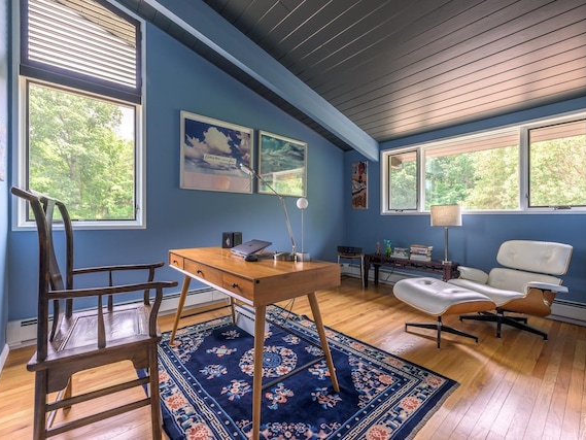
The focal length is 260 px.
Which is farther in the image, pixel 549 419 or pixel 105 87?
pixel 105 87

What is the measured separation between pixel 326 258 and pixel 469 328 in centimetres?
237

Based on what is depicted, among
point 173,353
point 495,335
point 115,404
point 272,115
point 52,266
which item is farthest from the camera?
point 272,115

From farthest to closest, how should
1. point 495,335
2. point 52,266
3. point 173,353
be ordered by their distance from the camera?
point 495,335
point 173,353
point 52,266

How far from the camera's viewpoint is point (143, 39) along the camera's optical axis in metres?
2.76

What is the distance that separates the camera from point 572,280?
270 centimetres

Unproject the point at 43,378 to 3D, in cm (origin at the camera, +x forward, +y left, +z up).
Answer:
(103, 97, -62)

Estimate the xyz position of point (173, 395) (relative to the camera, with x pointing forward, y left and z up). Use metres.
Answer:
(1.58, 0.72, -1.05)

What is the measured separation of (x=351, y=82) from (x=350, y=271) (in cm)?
305

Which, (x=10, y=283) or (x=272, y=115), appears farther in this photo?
(x=272, y=115)

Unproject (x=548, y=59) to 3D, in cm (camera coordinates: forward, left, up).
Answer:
(219, -211, 133)

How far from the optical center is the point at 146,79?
276 cm

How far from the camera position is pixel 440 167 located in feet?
12.2

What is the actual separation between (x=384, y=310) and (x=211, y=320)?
1908 mm

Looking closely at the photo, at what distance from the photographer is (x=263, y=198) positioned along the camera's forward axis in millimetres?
3710

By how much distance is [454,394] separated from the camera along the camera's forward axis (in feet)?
5.31

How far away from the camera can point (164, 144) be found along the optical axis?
2878 millimetres

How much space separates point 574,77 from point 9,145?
4.87 m

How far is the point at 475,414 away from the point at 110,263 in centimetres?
305

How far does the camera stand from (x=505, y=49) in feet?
7.10

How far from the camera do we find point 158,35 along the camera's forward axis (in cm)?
283

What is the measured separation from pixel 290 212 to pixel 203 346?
2336mm

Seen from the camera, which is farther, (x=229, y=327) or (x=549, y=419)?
(x=229, y=327)
